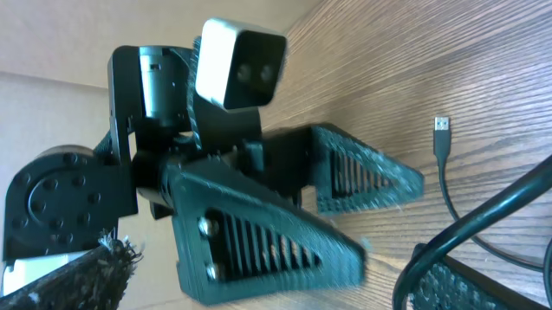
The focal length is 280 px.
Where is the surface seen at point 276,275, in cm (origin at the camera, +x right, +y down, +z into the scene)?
(0.0, 4.7, 10.9)

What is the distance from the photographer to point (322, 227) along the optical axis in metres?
0.098

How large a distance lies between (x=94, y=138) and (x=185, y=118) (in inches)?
27.30

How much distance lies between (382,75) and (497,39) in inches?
4.62

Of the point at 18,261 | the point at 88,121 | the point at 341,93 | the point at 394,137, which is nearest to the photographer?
the point at 18,261

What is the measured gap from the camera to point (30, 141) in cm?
67.9

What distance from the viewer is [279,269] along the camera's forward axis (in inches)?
4.30

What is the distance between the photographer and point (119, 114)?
185mm

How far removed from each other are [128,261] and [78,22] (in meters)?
0.547

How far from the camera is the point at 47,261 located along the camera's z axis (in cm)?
16.3

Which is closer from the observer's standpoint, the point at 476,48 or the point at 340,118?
the point at 476,48

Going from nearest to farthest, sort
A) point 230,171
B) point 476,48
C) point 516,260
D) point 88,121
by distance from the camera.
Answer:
point 230,171
point 516,260
point 476,48
point 88,121

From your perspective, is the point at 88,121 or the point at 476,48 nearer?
the point at 476,48

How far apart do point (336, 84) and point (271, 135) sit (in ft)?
0.888

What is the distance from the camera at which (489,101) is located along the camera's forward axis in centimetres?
25.5

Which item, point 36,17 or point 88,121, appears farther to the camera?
point 88,121

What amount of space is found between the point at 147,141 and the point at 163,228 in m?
0.767

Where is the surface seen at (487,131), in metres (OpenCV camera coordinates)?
(0.193, -0.022, 0.256)

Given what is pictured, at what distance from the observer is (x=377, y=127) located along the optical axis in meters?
0.350

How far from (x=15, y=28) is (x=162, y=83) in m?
0.505

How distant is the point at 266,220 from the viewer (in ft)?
0.345

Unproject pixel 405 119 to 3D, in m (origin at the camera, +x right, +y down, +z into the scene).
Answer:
(0.148, -0.041, 0.321)

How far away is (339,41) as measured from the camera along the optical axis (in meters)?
0.408
